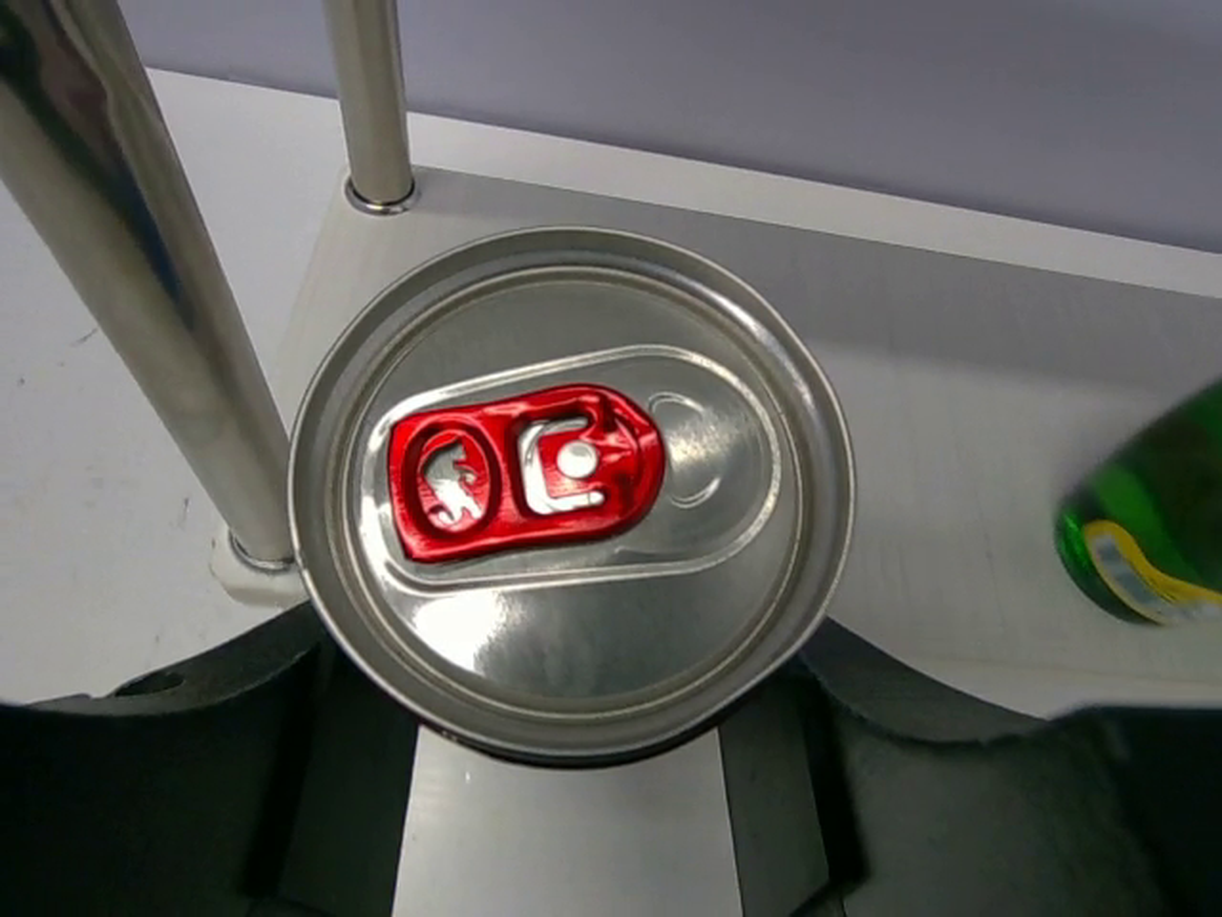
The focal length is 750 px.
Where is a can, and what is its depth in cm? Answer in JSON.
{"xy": [569, 469], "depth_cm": 8.7}
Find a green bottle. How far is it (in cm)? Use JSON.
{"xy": [1138, 526], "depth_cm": 24.3}
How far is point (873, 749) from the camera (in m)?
0.061
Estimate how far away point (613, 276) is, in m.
0.097
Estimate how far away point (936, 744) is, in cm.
4.9
